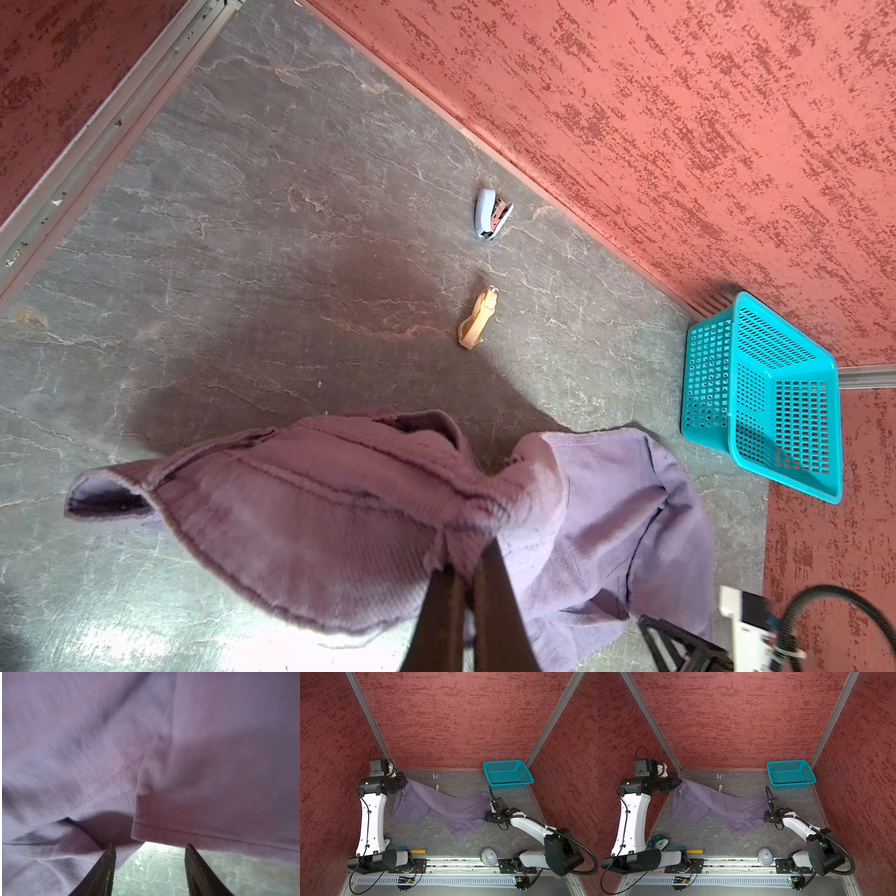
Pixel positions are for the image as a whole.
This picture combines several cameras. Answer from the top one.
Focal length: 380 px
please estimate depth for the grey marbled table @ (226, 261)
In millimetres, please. ~381 mm
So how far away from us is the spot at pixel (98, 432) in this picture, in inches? ~12.8 in
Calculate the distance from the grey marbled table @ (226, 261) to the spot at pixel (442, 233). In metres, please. ~0.243 m
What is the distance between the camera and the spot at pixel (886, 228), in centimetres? ~44.0 cm
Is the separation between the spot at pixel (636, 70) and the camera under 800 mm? Yep
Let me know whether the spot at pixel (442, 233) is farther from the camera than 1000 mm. Nope
